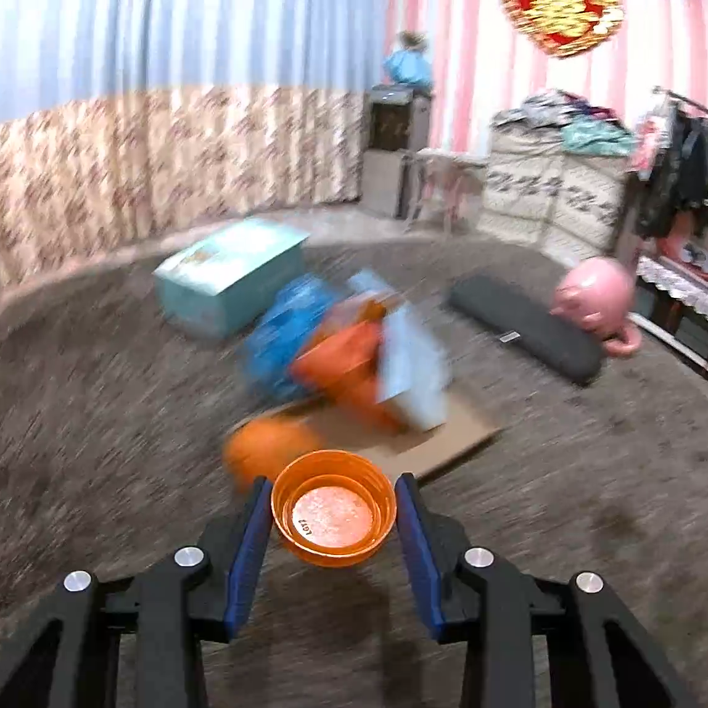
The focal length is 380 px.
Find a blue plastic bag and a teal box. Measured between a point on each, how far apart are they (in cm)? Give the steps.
Blue plastic bag: pixel (286, 327), depth ≈ 20.6 cm
Teal box: pixel (221, 282), depth ≈ 25.1 cm
Difference across the image ≈ 6.6 cm
Depth difference = 25.1 - 20.6 = 4.5 cm
Total distance = √(difference across the image² + depth difference²) = √(6.6² + 4.5²) = 8.0 cm
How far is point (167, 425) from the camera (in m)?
0.207
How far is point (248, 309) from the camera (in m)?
0.282
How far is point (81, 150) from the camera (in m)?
1.394
